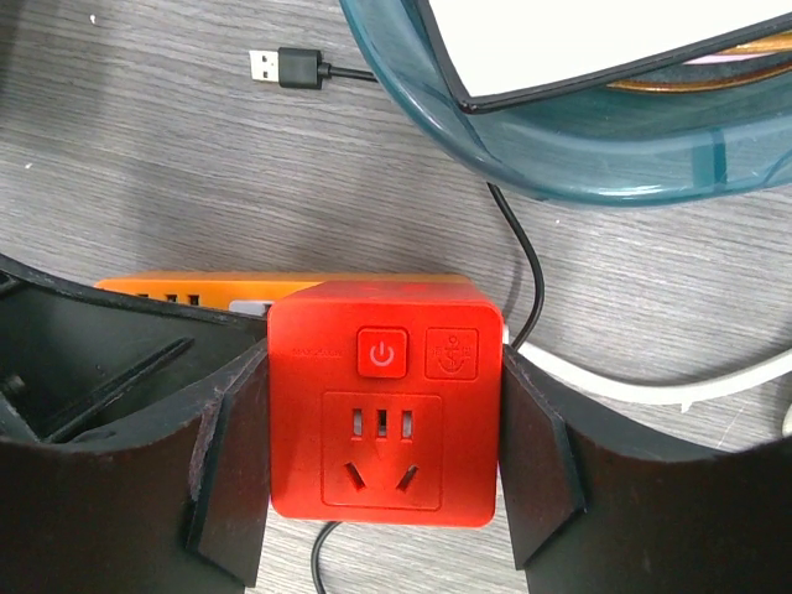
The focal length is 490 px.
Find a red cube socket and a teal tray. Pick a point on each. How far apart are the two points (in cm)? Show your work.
Red cube socket: at (386, 368), depth ≈ 11.8 cm
Teal tray: at (600, 147), depth ≈ 11.5 cm
Difference in the image plane ≈ 7.4 cm
Depth difference = 11.8 - 11.5 = 0.3 cm
Total distance = sqrt(difference in the image plane^2 + depth difference^2) = sqrt(7.4^2 + 0.3^2) = 7.4 cm
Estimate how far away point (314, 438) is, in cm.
12.0
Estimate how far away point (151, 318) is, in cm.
15.0
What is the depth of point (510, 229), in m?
0.202
